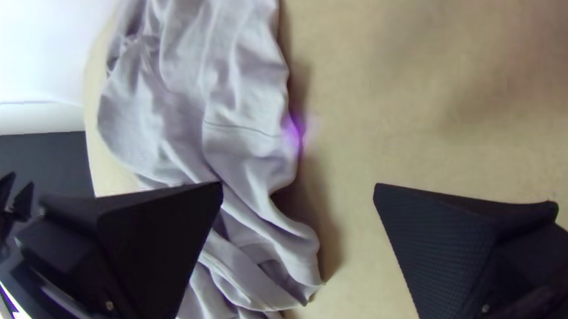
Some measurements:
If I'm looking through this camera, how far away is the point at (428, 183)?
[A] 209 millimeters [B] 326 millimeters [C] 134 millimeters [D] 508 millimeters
[C]
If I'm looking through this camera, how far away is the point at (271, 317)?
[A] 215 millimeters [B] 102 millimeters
[A]
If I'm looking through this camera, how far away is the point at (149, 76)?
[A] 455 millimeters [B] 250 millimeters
[B]
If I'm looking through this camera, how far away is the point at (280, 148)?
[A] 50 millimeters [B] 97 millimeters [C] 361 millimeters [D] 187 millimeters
[D]
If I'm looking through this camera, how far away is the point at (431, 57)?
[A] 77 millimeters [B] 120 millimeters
[B]
